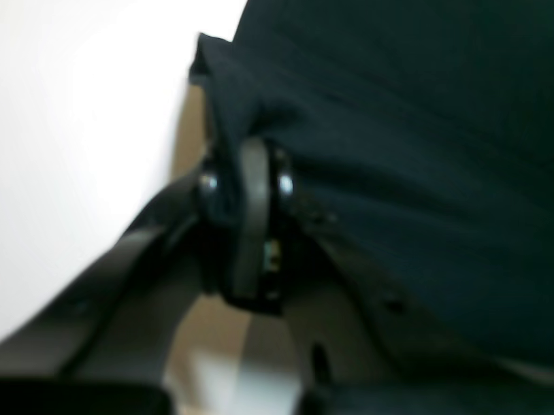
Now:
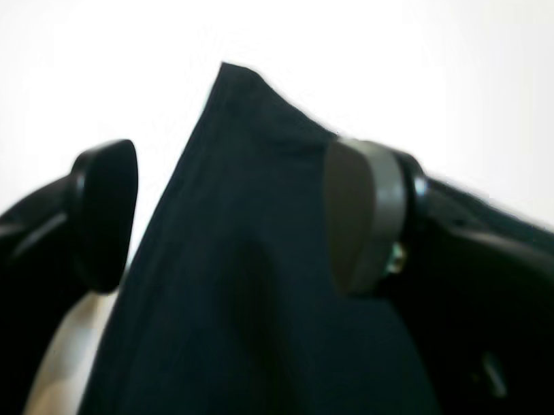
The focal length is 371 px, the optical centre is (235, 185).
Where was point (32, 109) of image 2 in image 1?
[141, 46]
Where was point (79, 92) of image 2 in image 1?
[179, 34]
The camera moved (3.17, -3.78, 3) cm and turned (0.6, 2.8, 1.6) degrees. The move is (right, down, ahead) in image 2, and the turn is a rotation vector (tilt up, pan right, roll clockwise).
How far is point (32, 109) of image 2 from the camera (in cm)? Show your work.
Same point in image 1: (141, 46)
Lens distortion: small
With the camera's turn undone = (141, 46) rotated by (-0.6, -2.8, -1.6) degrees = (118, 51)
Disparity in x = 118 − 32 = 86 px
Pixels from centre = 118 − 235 = -117 px
Depth = (focal length × move right − pixels from centre × move ahead) ÷ disparity = (371 × 3.17 − (-117) × 3) ÷ 86 = (1176.07 − (-351)) ÷ 86 = 1527.07 ÷ 86 = 17.8 cm
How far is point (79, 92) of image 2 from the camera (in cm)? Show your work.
Same point in image 1: (179, 34)
Lens distortion: small
With the camera's turn undone = (179, 34) rotated by (-0.6, -2.8, -1.6) degrees = (156, 39)
Disparity in x = 156 − 79 = 77 px
Pixels from centre = 156 − 235 = -79 px
Depth = (focal length × move right − pixels from centre × move ahead) ÷ disparity = (371 × 3.17 − (-79) × 3) ÷ 77 = (1176.07 − (-237)) ÷ 77 = 1413.07 ÷ 77 = 18.4 cm
